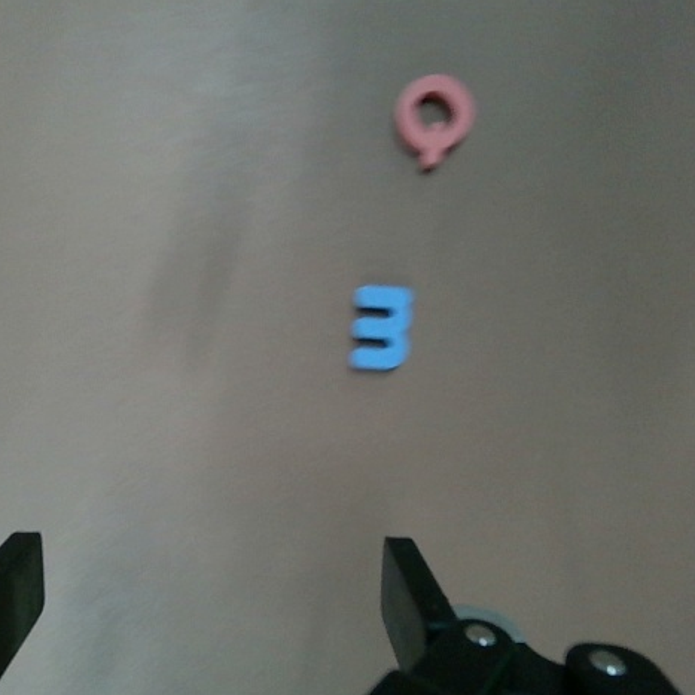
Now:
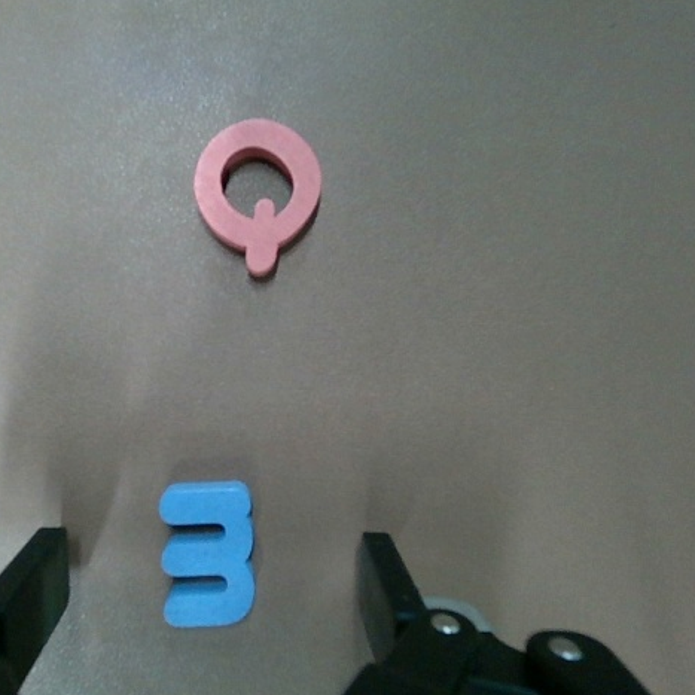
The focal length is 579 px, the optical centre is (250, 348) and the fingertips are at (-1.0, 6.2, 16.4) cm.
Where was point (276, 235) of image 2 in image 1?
[442, 144]
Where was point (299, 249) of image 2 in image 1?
[452, 156]
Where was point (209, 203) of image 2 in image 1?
[401, 119]
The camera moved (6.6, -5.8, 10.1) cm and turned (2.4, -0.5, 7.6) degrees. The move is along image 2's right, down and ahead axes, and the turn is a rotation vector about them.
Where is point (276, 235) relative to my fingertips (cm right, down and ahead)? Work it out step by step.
Same point in image 1: (442, 144)
Lens distortion: small
Corrected for the turn = (442, 144) rotated by (-2.4, 0.5, -7.6) degrees = (418, 147)
Disparity in x = 418 - 276 = 142 px
Pixels from centre = 418 - 250 = 168 px
Depth = (focal length * move right - pixels from centre * move ahead) / disparity = (579 * 6.6 - 168 * 10.1) / 142 = (3821.4 - 1696.8) / 142 = 2124.6 / 142 = 15.0 cm
Right of the camera = (x - centre x) * depth / focal length = (276 - 250) * 15.0 / 579 = 0.7 cm
Down from the camera = (y - centre y) * depth / focal length = (235 - 348) * 15.0 / 579 = -2.9 cm
Offset = (right, down, depth) - fingertips = (0.7, -2.9, 15.0) - (-1.0, 6.2, 16.4) = (1.7, -9.1, -1.4) cm
Is that point where the fingertips would close? no
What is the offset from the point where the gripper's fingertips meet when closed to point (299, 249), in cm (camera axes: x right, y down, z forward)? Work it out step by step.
Same point in image 1: (452, 156)
Lens distortion: small
Corrected for the turn = (452, 156) rotated by (-2.4, 0.5, -7.6) degrees = (430, 157)
Disparity in x = 430 - 299 = 131 px
Pixels from centre = 430 - 250 = 180 px
Depth = (focal length * move right - pixels from centre * move ahead) / disparity = (579 * 6.6 - 180 * 10.1) / 131 = (3821.4 - 1818) / 131 = 2003.4 / 131 = 15.3 cm
Right of the camera = (x - centre x) * depth / focal length = (299 - 250) * 15.3 / 579 = 1.3 cm
Down from the camera = (y - centre y) * depth / focal length = (249 - 348) * 15.3 / 579 = -2.6 cm
Offset = (right, down, depth) - fingertips = (1.3, -2.6, 15.3) - (-1.0, 6.2, 16.4) = (2.3, -8.8, -1.1) cm
Is that point where the fingertips would close? no
